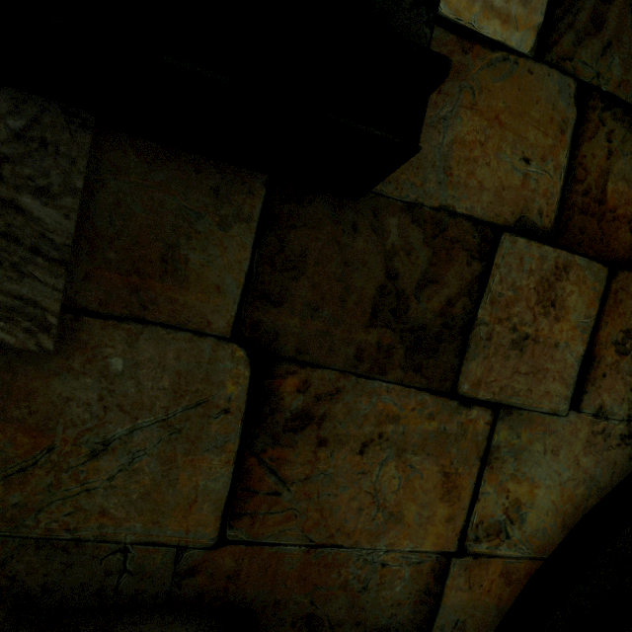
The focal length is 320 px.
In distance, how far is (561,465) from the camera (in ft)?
4.63

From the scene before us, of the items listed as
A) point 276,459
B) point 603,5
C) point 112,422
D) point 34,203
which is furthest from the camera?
point 603,5

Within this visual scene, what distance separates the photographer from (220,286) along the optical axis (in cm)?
105

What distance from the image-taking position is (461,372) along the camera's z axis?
126 centimetres

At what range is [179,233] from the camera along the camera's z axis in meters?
1.01

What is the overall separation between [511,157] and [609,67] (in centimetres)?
59

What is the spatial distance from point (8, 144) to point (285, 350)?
94 centimetres

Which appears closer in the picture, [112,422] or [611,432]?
[112,422]

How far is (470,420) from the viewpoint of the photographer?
1291 millimetres

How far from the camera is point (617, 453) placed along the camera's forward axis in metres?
1.47

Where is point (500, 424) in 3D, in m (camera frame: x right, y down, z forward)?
(0.77, 0.45, 1.32)

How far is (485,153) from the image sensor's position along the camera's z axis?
3.95 ft

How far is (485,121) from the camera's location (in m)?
1.19

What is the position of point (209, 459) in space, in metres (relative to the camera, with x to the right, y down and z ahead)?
(-0.37, 0.49, 1.09)

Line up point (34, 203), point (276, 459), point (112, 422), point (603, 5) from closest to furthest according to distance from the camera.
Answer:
point (34, 203)
point (112, 422)
point (276, 459)
point (603, 5)

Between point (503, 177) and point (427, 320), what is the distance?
63cm

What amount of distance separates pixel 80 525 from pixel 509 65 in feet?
7.25

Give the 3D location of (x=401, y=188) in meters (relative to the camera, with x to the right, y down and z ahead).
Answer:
(0.31, -0.46, 1.15)

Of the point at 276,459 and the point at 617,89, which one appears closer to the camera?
the point at 276,459

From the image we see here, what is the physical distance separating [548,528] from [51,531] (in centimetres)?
195

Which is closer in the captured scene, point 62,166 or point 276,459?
point 62,166

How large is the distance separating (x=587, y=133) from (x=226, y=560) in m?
2.16

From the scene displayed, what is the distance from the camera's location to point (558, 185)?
1.28 metres
